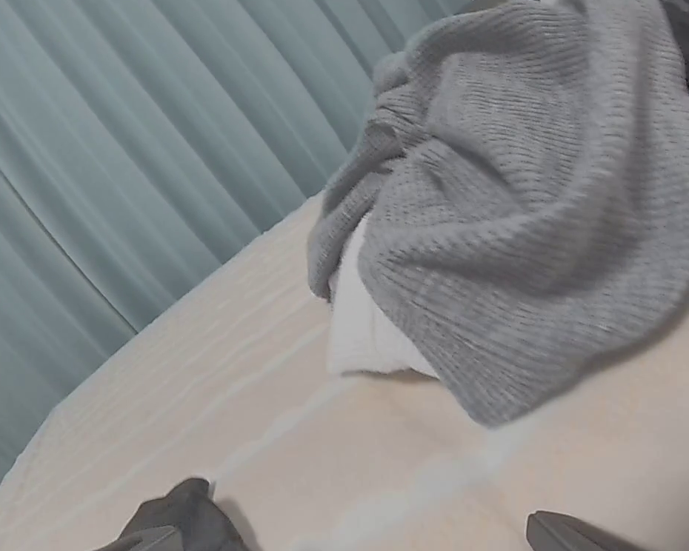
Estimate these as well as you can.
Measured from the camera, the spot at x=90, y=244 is 122.6 centimetres away.
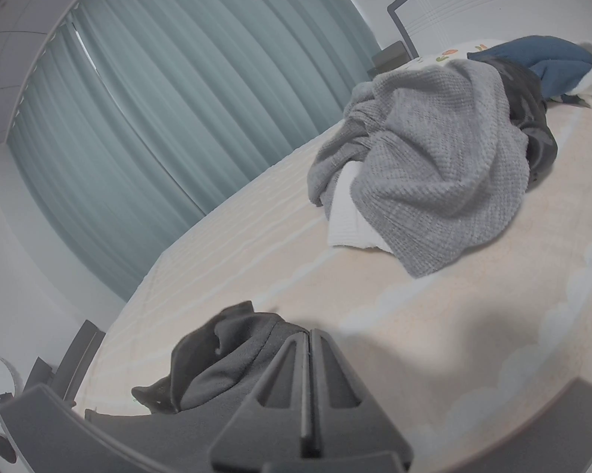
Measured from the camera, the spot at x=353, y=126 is 18.0 centimetres away.
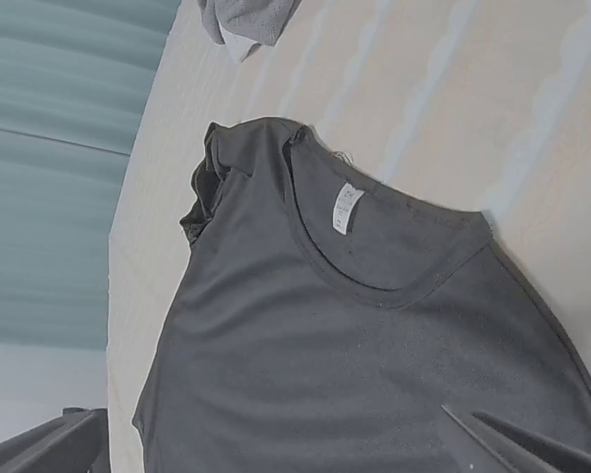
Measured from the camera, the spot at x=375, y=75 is 23.9 centimetres away.
